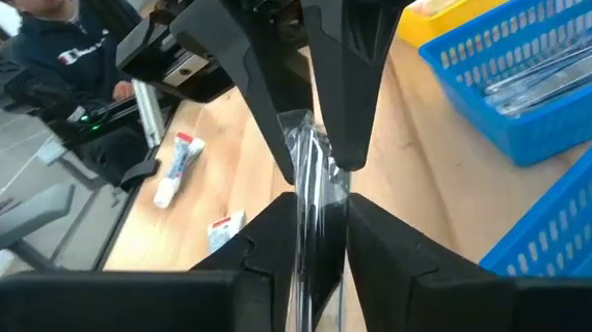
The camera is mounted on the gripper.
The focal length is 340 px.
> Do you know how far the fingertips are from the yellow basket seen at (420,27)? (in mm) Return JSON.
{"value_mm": 255}
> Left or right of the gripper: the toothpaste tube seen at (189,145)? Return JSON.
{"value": "left"}
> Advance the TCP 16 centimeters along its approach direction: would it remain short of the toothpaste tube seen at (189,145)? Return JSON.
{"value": true}
